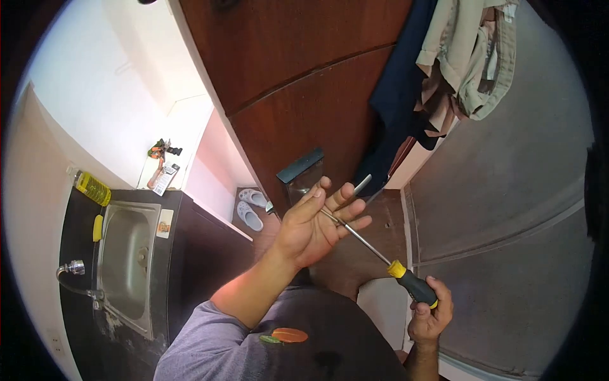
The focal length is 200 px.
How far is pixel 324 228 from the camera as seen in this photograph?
269 mm

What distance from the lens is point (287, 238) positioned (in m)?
0.249

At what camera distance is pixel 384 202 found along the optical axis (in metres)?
1.356

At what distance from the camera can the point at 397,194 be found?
4.559 feet

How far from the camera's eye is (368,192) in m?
0.599

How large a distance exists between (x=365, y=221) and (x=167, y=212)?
52.7 centimetres

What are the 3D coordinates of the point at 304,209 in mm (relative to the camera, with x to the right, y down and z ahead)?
(3, 21, 253)

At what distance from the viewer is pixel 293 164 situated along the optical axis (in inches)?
10.35

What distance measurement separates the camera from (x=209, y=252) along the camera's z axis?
0.668 metres

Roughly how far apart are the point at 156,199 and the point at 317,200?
529mm

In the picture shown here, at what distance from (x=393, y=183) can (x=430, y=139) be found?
2.876 feet

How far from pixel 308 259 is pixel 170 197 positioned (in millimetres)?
465

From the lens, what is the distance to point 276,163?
248 millimetres

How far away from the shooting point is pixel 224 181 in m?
1.238

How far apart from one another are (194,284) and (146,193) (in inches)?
13.96

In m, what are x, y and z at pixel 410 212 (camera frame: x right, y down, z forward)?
(0.734, 0.132, 1.179)

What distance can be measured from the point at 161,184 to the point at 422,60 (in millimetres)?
691

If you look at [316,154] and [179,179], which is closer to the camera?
[316,154]

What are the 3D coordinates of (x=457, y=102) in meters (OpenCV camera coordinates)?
(0.283, -0.165, 0.243)
